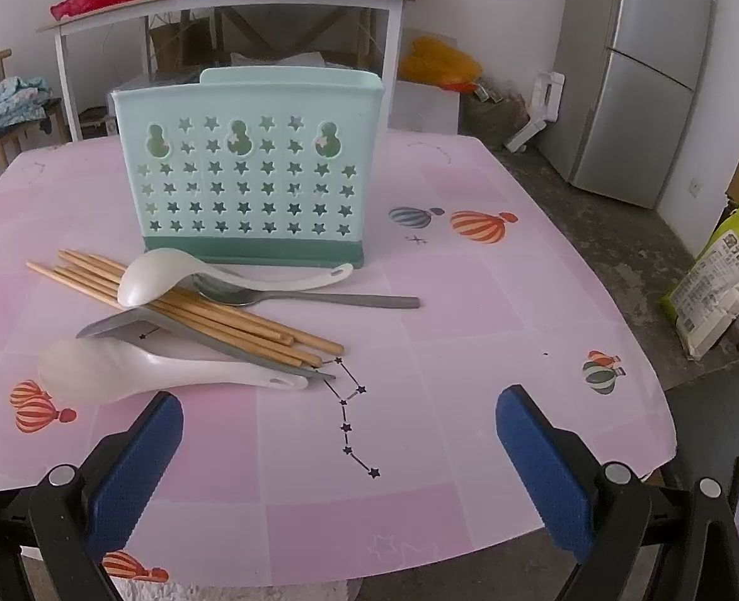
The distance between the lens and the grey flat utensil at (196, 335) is 230mm.
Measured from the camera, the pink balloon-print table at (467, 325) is 280mm away.
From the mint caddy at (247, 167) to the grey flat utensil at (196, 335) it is 121mm.
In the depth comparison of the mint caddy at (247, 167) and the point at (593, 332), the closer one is the mint caddy at (247, 167).
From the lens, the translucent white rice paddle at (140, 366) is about 212mm away.
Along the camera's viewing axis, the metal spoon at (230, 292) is 266mm out.
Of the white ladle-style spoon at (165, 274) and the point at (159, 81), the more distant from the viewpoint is the point at (159, 81).
